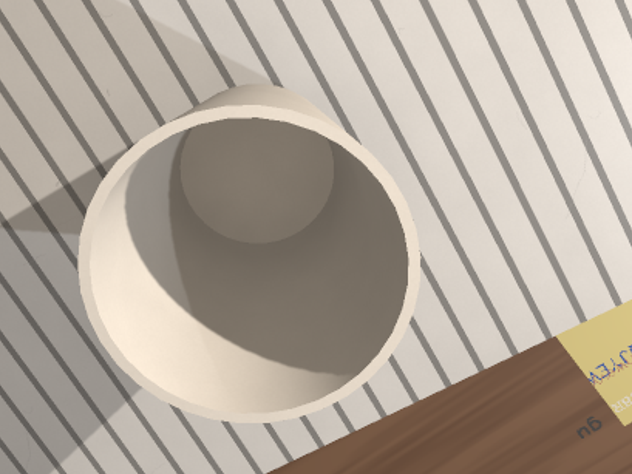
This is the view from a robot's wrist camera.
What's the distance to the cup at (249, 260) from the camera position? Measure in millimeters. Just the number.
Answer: 313
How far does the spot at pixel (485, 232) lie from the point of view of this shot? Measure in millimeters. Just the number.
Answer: 331
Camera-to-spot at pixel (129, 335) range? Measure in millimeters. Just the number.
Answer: 238
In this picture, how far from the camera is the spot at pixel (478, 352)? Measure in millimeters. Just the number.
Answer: 348
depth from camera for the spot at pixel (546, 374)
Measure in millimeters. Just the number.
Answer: 354
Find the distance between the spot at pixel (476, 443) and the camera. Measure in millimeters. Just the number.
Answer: 363
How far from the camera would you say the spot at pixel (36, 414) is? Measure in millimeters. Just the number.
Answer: 350
